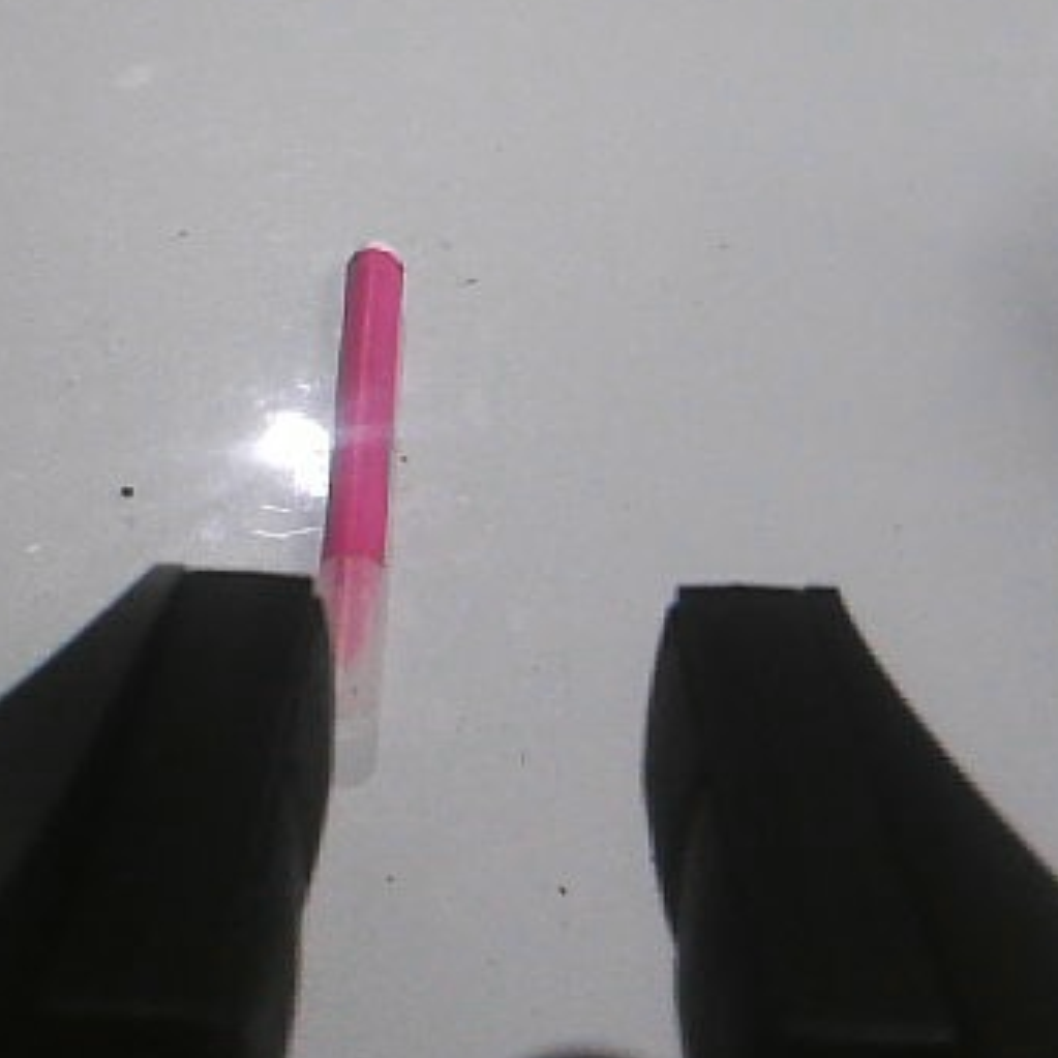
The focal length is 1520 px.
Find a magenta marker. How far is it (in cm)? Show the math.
Position in the image: (370, 330)
Edges: (341, 770), (373, 246)
Size in the image = √((373 - 341)² + (770 - 246)²) = 525 px
Actual size ≈ 13.8 cm
Depth = focal length · actual size / size in the image = 1520 · 13.8 / 525 = 40.0 cm
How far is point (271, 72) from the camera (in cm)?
46.5
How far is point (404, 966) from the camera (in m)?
0.320
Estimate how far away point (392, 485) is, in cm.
38.5
